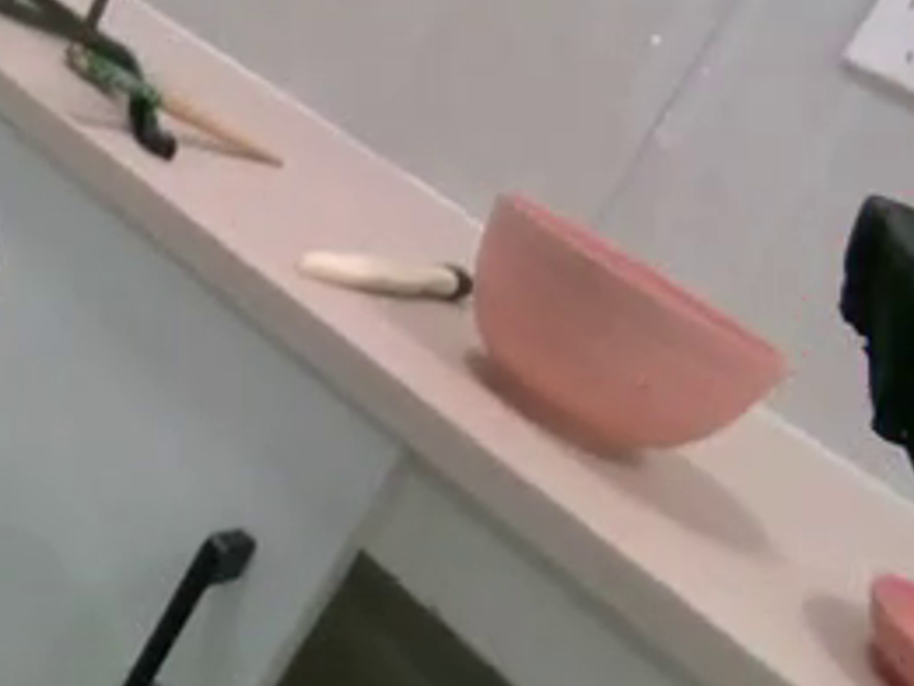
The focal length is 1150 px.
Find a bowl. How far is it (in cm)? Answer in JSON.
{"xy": [621, 330], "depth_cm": 44.8}
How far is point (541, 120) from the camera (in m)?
1.067
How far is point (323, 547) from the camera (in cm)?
45.0
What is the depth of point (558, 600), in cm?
39.6
